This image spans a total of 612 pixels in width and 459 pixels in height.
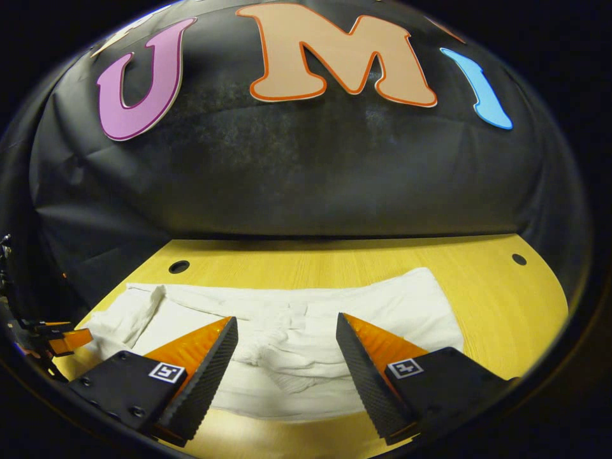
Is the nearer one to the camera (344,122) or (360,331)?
(360,331)

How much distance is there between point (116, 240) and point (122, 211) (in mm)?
119

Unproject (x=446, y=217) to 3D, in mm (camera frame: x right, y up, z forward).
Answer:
(335, 34, 401)

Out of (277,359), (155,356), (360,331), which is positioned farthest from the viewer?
(277,359)

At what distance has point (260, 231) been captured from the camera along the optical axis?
18.24 inches

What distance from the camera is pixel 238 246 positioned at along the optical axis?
19.72 inches

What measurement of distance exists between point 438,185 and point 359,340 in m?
0.40

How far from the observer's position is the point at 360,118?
304mm

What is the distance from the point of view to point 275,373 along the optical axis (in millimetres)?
169

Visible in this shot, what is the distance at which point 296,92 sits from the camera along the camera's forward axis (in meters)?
0.26

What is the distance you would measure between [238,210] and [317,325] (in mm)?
308

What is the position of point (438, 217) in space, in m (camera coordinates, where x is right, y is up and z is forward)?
(0.311, 0.033, 0.403)

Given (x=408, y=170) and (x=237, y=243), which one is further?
(x=237, y=243)

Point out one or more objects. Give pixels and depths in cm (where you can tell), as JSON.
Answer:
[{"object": "table", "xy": [507, 299]}, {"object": "white trousers", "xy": [297, 319], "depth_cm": 25.0}]

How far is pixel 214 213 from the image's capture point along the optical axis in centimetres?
42.3

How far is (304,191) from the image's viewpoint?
39.2 centimetres

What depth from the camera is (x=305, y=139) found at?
32.8 cm

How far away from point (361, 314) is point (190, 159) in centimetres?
41.8
